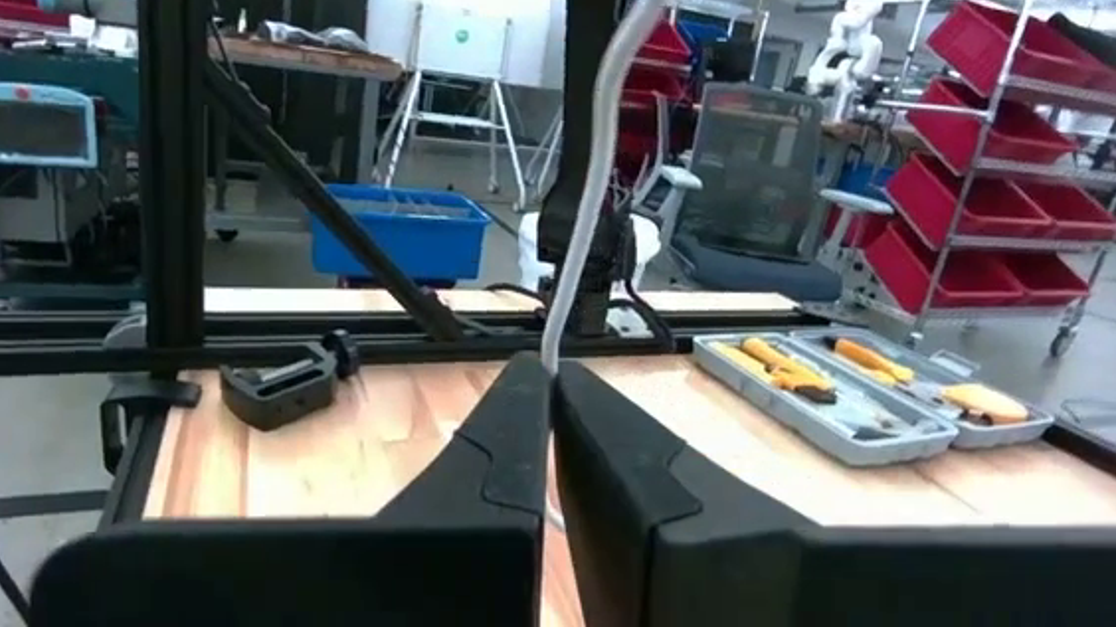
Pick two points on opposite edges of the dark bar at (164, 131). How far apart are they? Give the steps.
Actual size ≈ 4.0 cm
Endpoints: (141, 131), (202, 131)
Size in the image = 202 - 141 = 61 px
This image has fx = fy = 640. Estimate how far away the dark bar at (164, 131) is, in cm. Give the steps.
Depth = focal length × actual size / size in the image = 640 × 4.0 / 61 = 42.0 cm
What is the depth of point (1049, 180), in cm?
292.6
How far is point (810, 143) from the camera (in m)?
2.43
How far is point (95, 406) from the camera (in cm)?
169.2
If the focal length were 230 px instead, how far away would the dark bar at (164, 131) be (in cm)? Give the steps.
Depth = focal length × actual size / size in the image = 230 × 4.0 / 61 = 15.1 cm
